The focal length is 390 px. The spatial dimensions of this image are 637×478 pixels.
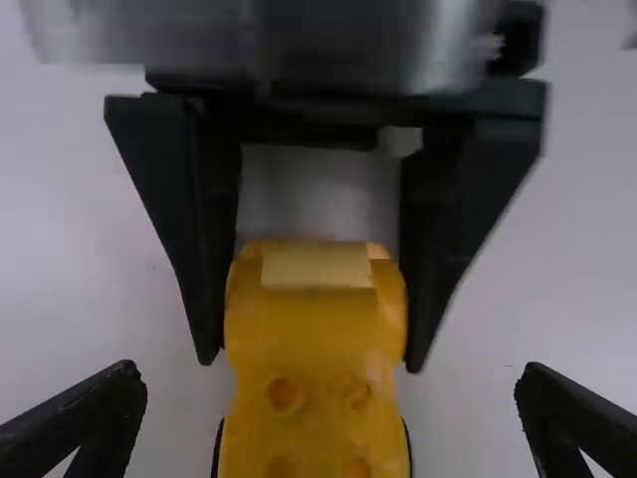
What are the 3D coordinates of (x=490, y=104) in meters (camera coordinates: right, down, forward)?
(0.038, -0.032, 0.090)

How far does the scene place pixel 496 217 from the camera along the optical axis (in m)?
0.101

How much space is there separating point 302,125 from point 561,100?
0.118 metres

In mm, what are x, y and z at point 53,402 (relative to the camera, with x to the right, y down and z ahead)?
(-50, 29, 70)

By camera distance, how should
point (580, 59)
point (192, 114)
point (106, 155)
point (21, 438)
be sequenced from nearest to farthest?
point (21, 438), point (192, 114), point (106, 155), point (580, 59)

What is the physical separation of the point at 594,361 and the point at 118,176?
202 mm

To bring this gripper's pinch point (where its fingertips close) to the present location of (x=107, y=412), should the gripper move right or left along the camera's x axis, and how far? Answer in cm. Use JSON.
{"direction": "left", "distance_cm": 4.6}

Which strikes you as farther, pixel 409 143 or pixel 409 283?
pixel 409 143

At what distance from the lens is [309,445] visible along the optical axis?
0.098m

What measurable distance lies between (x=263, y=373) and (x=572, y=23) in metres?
0.198

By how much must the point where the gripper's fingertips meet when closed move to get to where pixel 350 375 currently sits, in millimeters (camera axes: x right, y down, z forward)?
(6, 1, 7)

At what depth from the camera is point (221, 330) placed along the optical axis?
12.0 centimetres

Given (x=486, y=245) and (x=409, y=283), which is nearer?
(x=409, y=283)

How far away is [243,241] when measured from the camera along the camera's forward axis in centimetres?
15.0

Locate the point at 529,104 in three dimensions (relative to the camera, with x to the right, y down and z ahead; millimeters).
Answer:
(47, -32, 90)

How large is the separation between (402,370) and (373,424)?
5.3cm

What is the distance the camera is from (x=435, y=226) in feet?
0.361

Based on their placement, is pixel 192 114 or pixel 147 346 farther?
pixel 147 346

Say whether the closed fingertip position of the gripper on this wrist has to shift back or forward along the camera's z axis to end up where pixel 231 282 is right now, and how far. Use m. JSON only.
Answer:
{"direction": "forward", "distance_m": 0.020}

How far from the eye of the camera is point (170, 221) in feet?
0.325

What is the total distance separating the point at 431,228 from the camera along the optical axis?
0.371ft

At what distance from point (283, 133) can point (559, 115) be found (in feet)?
0.396

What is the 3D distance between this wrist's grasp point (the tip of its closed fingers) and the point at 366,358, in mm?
14

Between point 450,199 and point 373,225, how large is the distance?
5.6 cm

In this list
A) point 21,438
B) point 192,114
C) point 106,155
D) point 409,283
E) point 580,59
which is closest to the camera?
point 21,438

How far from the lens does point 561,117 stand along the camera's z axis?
0.167 meters

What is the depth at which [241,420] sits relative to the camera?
0.335 ft
